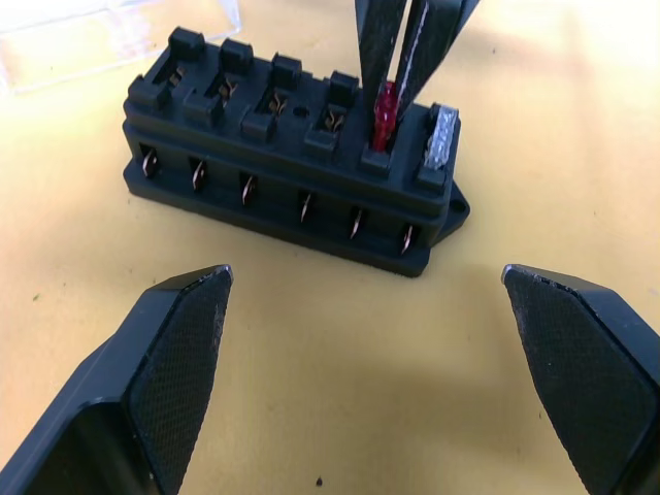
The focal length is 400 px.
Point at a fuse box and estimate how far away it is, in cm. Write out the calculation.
Location: (290, 170)
Edge pixels: (126, 99), (468, 204)
Span in pixels = √((468 − 126)² + (204 − 99)²) = 358 px
Actual span ≈ 9.8 cm
Depth = focal length × actual span ÷ span in pixels = 400 × 9.8 ÷ 358 = 10.9 cm
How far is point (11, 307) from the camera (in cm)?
10.1
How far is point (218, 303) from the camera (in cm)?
8.8
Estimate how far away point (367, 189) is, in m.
0.10
